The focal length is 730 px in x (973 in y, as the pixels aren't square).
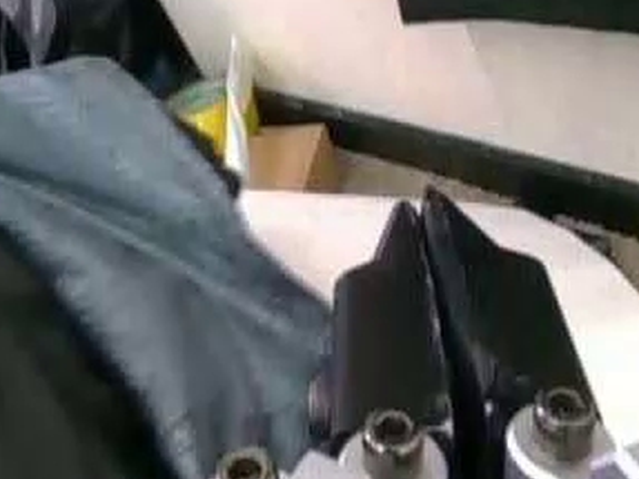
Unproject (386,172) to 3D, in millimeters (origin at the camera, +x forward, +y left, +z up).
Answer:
(794, -73, 56)

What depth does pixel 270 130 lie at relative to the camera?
830 mm

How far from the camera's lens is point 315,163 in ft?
2.554

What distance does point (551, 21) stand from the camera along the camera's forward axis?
46.5cm

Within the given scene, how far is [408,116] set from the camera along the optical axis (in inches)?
28.76

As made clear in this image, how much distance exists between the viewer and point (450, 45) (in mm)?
616

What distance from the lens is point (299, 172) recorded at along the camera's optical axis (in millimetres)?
775

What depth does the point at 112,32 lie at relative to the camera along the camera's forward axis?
2.822 ft

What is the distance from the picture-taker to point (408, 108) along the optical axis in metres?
0.718

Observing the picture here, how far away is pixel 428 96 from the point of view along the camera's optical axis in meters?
0.686
